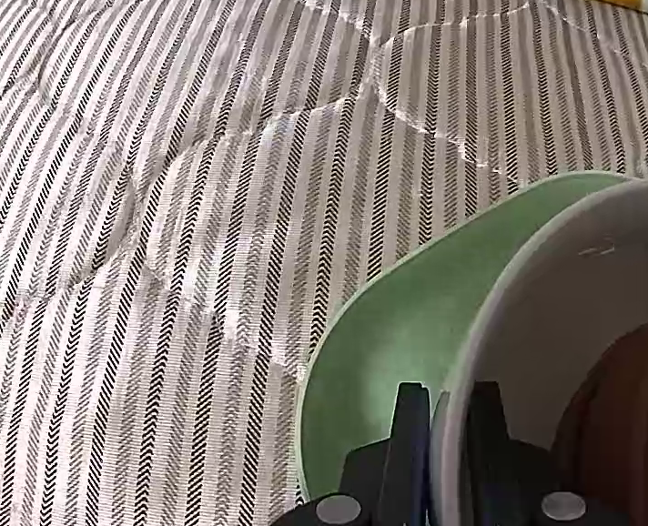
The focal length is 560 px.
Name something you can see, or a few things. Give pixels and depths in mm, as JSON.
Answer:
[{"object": "green plate", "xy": [380, 343], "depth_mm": 132}]

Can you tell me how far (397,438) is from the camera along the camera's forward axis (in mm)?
93

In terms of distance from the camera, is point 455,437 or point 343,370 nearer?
point 455,437

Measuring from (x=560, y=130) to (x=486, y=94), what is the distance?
0.034 metres

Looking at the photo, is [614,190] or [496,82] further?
[496,82]

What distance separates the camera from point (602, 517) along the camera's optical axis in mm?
69

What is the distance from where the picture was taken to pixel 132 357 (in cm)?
16.7

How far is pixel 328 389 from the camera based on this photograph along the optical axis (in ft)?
0.409

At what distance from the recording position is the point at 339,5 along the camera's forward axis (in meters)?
0.235

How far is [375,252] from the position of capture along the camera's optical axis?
0.600 feet

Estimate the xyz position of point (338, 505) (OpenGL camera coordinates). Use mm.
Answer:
(1, -38, -82)

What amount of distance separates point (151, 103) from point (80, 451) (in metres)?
0.131

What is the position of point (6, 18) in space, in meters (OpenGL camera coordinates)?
(-0.171, 0.121, -0.236)

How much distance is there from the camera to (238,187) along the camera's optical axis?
193 mm

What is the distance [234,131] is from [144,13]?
0.088 m

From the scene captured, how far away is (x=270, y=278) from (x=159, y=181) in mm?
57

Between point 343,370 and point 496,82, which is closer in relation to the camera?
point 343,370

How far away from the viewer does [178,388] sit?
0.535 ft
